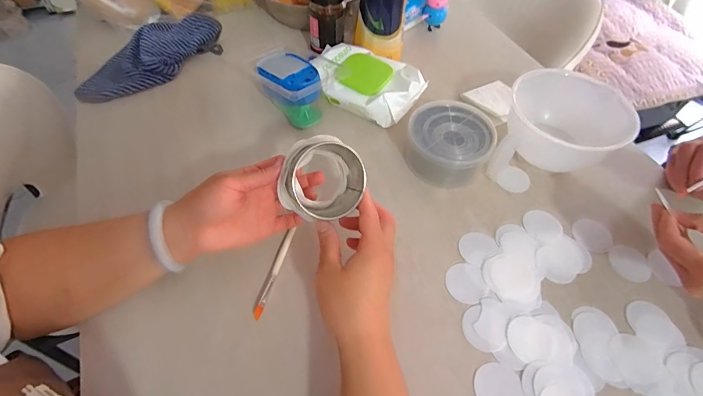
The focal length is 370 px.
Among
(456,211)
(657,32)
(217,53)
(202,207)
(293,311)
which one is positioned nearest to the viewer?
(202,207)

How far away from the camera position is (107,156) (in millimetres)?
554

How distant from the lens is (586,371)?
1.252 ft

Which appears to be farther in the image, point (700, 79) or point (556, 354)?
point (700, 79)

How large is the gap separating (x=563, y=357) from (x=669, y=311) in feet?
0.49

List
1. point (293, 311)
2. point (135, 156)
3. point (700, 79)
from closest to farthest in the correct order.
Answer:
point (293, 311)
point (135, 156)
point (700, 79)

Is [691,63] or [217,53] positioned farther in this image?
[691,63]

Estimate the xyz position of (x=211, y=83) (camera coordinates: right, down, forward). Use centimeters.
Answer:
(-23.0, -18.8, 61.4)

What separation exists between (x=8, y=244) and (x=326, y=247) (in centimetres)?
31.0

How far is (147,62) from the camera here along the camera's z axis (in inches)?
24.58

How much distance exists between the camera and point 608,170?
549 mm

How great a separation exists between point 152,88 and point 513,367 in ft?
2.14

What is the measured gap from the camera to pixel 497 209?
0.50 meters

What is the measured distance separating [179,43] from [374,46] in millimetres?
341

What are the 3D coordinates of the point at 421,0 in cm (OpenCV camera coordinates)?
(13.6, -38.4, 72.6)

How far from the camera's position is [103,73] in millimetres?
626

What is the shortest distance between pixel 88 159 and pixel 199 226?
0.992ft

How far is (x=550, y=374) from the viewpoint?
14.88 inches

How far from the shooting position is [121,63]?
635 millimetres

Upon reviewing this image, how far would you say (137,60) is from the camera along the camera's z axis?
0.63 metres

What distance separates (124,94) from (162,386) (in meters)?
0.46

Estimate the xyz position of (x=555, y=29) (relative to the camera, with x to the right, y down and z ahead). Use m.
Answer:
(0.451, -0.372, 0.826)

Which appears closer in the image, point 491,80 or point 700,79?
point 491,80
